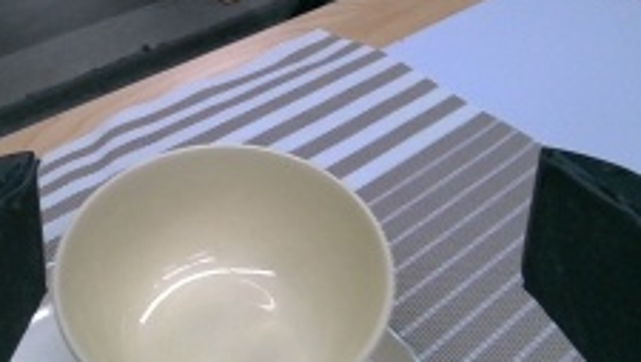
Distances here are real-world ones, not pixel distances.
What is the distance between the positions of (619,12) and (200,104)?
34.0cm

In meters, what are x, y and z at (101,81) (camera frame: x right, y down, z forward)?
(-0.513, -0.233, 1.379)

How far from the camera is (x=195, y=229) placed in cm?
26.7

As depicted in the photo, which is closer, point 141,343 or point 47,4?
point 141,343

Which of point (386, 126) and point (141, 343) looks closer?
point (141, 343)

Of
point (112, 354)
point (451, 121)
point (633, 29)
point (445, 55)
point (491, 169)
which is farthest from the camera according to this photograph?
point (633, 29)

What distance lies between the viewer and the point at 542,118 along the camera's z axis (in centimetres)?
40.9

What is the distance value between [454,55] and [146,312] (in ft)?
0.96

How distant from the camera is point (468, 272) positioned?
1.033ft

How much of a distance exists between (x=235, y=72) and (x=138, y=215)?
208 mm

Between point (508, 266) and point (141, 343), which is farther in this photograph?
point (508, 266)

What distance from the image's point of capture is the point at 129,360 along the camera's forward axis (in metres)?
0.26

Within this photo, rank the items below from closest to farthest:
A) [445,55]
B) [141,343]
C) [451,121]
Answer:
1. [141,343]
2. [451,121]
3. [445,55]

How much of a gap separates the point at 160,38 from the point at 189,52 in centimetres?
10.1

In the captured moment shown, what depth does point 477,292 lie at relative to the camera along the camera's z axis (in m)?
0.31

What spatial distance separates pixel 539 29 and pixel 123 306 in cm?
37.9

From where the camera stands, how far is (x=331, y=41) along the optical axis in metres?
0.47

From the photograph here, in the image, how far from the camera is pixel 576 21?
0.50 meters

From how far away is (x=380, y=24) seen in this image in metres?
0.52

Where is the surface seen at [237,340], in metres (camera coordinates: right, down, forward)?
(-0.037, 0.070, 0.272)

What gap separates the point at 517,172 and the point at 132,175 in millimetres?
224

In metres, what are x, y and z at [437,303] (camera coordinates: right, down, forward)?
(0.052, 0.056, 0.300)

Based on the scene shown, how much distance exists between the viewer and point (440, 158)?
374 mm
